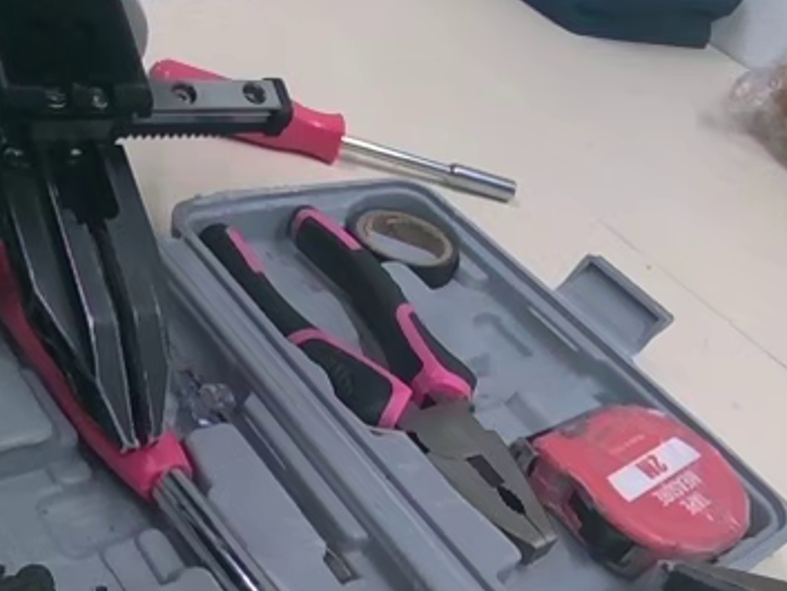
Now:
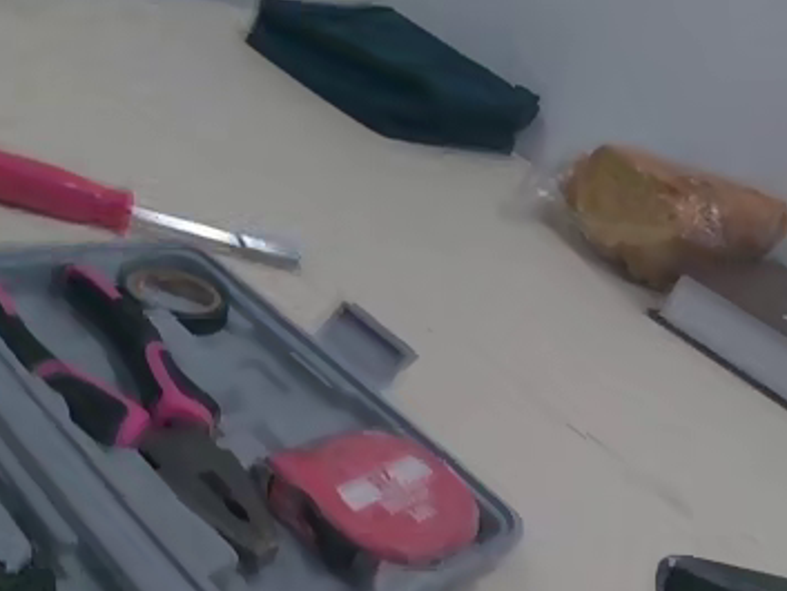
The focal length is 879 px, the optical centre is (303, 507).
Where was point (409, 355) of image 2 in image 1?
[663, 318]
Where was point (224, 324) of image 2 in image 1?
[454, 274]
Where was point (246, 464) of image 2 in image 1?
[508, 445]
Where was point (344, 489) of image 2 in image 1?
[615, 477]
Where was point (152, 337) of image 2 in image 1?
[398, 297]
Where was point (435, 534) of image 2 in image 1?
[710, 527]
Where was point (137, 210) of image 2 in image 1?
[346, 137]
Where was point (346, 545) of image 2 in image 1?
[621, 539]
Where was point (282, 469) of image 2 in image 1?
[548, 452]
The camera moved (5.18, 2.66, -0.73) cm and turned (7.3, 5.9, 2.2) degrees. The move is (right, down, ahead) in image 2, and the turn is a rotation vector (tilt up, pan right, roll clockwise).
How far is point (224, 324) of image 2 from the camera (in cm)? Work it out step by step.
In image 1: (454, 274)
Lens distortion: small
With the camera's turn undone = (454, 274) rotated by (-7.3, -5.9, -2.2) degrees = (353, 389)
Parallax in x = 353 - 224 = 129 px
Pixels from centre = 353 - 303 = 50 px
Depth = (focal length · move right - pixels from centre · move ahead) / parallax = (879 · 5.18 - 50 · (-0.73)) / 129 = (4553.22 - (-36.5)) / 129 = 4589.72 / 129 = 35.6 cm
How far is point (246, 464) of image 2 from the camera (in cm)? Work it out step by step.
In image 1: (508, 445)
Lens distortion: small
With the camera's turn undone = (508, 445) rotated by (-7.3, -5.9, -2.2) degrees = (414, 551)
Parallax in x = 414 - 246 = 168 px
Pixels from centre = 414 - 303 = 111 px
Depth = (focal length · move right - pixels from centre · move ahead) / parallax = (879 · 5.18 - 111 · (-0.73)) / 168 = (4553.22 - (-81.03)) / 168 = 4634.25 / 168 = 27.6 cm
